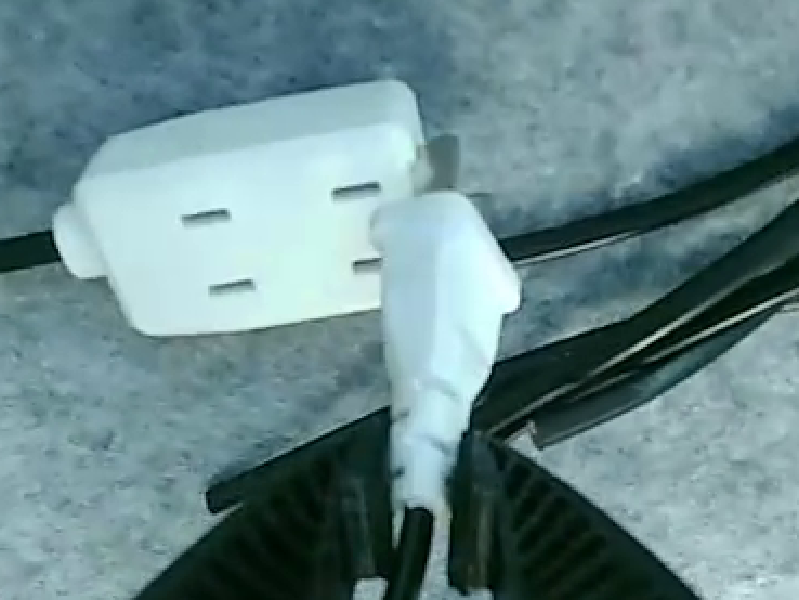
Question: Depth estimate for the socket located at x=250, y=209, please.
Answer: Its depth is about 14.2cm.

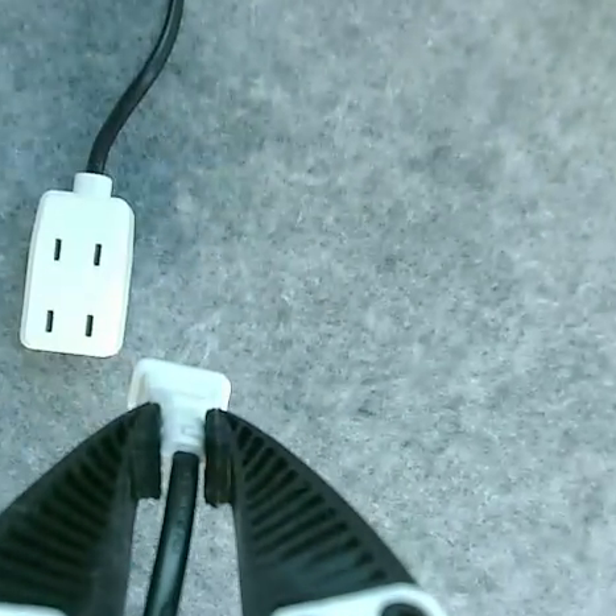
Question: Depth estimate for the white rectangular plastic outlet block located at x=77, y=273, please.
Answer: Its depth is about 18.6cm.

